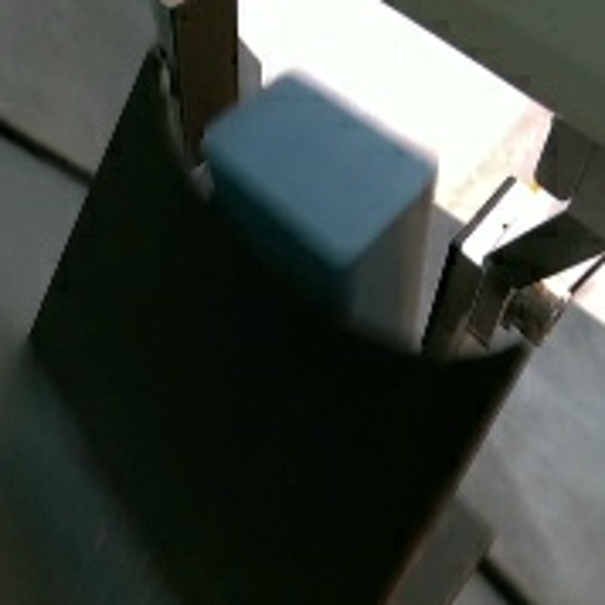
ok so pixel (127, 171) and pixel (69, 453), which one is further away from the camera in this shot
Answer in JSON.
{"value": "pixel (127, 171)"}
what depth is pixel (294, 545) at
In millimeters, please. Answer in JSON.
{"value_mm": 106}
Measure the straight-line distance from pixel (294, 545) to pixel (127, 171). In millimeters, please. Answer in JSON.
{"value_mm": 90}
